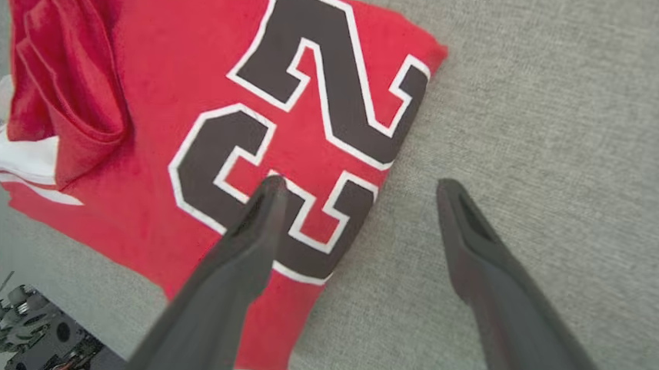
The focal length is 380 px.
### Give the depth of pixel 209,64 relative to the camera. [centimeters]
14.7 centimeters

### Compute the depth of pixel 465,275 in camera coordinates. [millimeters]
84 millimeters

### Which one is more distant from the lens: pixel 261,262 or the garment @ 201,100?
the garment @ 201,100

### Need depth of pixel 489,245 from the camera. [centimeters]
8.2 centimeters

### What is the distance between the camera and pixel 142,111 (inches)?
6.3 inches

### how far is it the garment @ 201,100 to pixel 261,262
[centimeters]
8.5 centimeters

